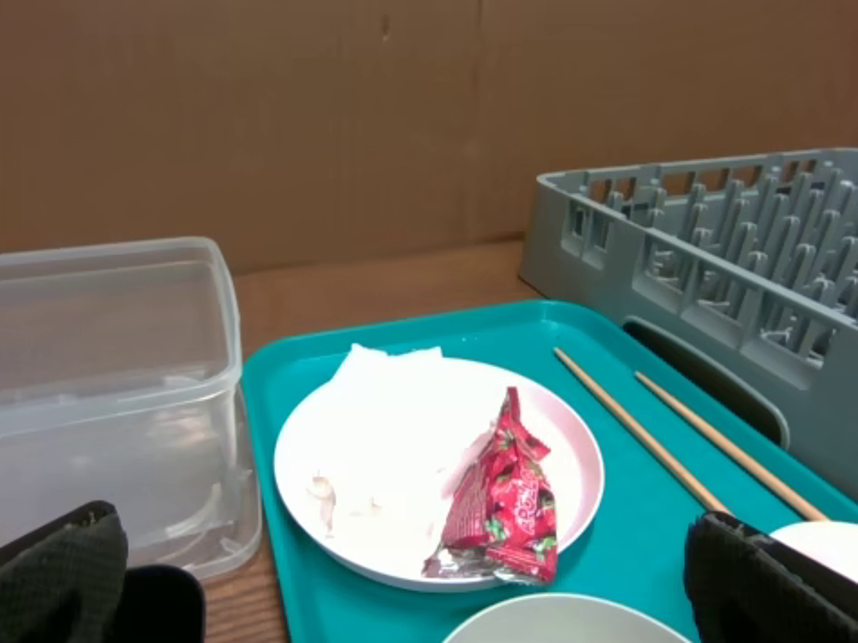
The lateral correction needed for the teal tray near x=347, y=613 is to the left.
In the tool frame, the up-or-down offset from the tool line to the teal tray is 17 cm down.
Depth-wise, along the approach, the teal tray lies in front of the fingers by 11 cm.
